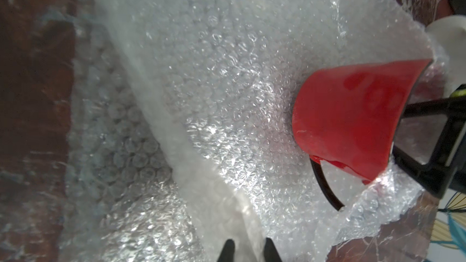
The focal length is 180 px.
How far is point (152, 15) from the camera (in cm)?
11.4
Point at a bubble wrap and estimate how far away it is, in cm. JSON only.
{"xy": [222, 46], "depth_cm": 13.7}
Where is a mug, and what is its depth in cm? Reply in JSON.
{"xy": [349, 104], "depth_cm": 12.7}
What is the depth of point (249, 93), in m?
0.15
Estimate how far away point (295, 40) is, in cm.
16.9
